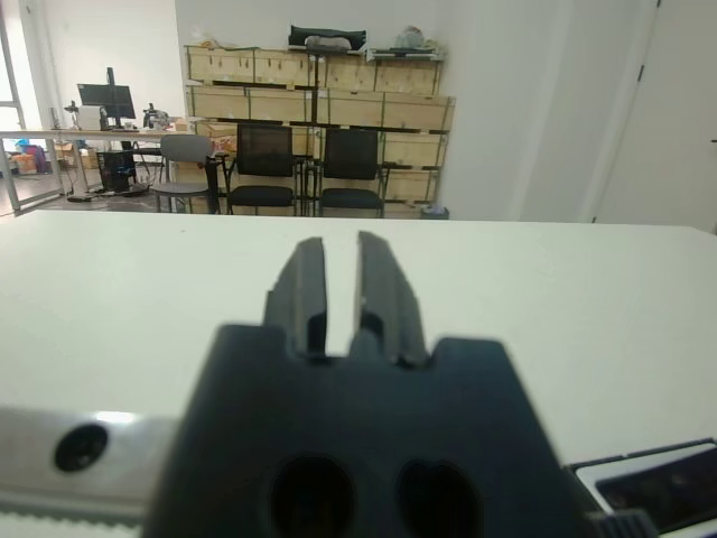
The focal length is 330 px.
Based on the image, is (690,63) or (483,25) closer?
(690,63)

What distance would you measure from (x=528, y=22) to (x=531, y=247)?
2268 millimetres

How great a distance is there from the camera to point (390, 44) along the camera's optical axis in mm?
2469

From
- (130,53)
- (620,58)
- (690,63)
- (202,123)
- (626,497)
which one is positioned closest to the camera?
(626,497)

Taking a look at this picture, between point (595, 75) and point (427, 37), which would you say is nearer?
point (595, 75)

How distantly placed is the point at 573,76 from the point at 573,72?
0.026 meters

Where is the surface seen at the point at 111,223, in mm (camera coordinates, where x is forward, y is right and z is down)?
(607, -419, -86)

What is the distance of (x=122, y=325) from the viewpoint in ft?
1.031

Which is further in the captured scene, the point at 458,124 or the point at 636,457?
the point at 458,124

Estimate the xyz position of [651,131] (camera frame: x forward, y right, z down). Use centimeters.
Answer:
(179.3, 174.0, -77.3)

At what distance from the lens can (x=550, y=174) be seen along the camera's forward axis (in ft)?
7.278

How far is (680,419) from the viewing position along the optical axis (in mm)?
232

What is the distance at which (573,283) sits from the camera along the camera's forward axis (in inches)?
17.55

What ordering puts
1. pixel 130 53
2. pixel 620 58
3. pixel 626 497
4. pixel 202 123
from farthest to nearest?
pixel 130 53 → pixel 202 123 → pixel 620 58 → pixel 626 497

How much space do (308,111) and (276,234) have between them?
213.6 centimetres

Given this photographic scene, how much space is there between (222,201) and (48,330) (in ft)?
7.173

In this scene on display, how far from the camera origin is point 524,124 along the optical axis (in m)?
2.202

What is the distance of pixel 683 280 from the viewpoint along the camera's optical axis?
469mm

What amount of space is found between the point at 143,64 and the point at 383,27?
2.394 meters

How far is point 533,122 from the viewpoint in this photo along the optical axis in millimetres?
2177

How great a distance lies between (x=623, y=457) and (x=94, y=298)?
18.03 inches

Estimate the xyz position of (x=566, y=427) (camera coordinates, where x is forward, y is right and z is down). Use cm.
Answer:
(22.3, 15.4, 10.7)

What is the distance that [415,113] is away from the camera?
2416mm
